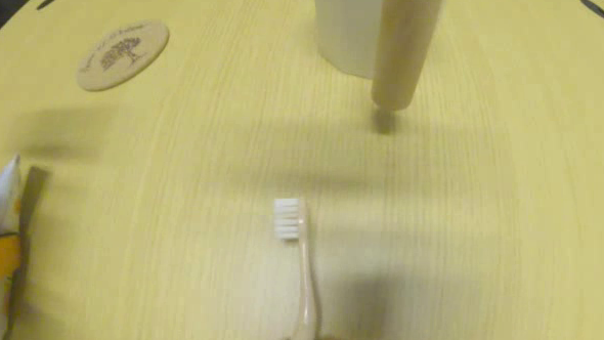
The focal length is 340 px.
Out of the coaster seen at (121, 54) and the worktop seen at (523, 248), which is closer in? Pretty sure it's the worktop.
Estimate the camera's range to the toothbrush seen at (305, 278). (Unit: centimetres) It's roughly 16.1 centimetres from the lens.
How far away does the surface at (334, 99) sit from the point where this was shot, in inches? Roughly 8.4 inches from the viewpoint.
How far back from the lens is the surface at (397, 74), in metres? The surface at (397, 74) sits about 0.147 metres away.
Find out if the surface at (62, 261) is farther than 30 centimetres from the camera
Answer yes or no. no
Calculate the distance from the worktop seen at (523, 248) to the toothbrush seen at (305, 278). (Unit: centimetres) Looks like 13.2 centimetres.
